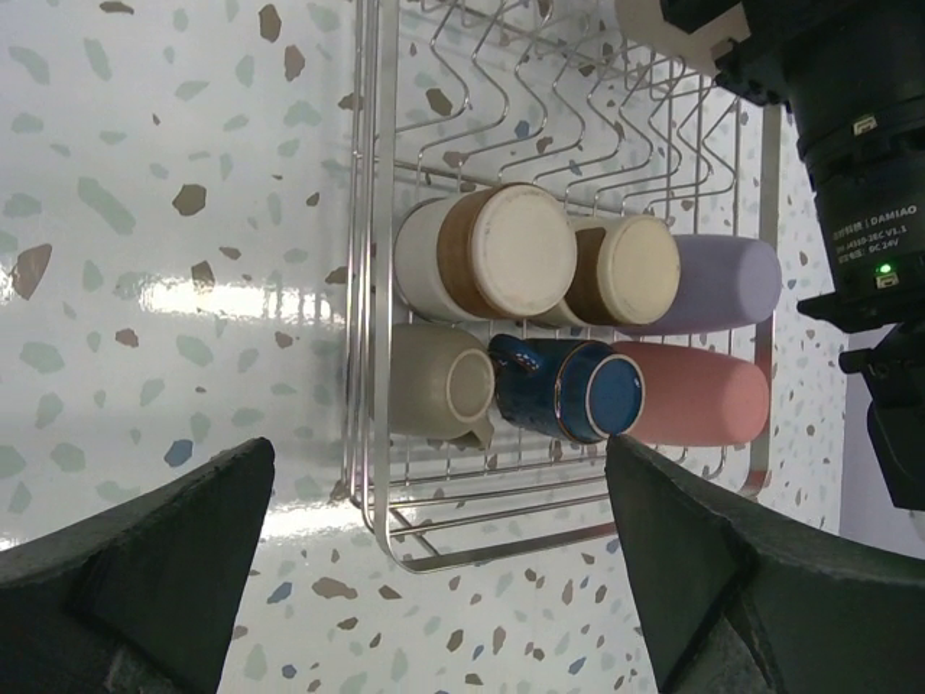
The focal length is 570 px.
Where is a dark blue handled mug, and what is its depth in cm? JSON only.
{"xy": [578, 389], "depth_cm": 31.8}
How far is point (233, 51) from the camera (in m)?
0.31
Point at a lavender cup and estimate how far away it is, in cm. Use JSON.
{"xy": [721, 281], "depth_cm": 35.0}
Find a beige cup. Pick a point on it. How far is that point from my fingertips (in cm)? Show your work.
Where the fingertips would meet: pixel (440, 444), depth ≈ 14.8 cm
Beige cup: pixel (441, 383), depth ≈ 28.8 cm
Forward = object depth - fingertip depth = 28.8 - 14.8 = 14.0 cm
Right of the fingertips ≈ -0.7 cm
Down from the fingertips ≈ -0.8 cm
Straight-line distance = √(forward² + right² + down²) = √(14.0² + (-0.7)² + (-0.8)²) = 14.0 cm
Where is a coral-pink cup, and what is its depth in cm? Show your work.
Location: (703, 398)
Edge pixels: (685, 445), (694, 349)
Size in the image = √((694 - 685)² + (445 - 349)²) = 96 px
Real size ≈ 6.4 cm
Distance = focal length × real size / size in the image = 570 × 6.4 / 96 = 38.0 cm
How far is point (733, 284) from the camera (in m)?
0.35
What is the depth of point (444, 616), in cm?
39.4
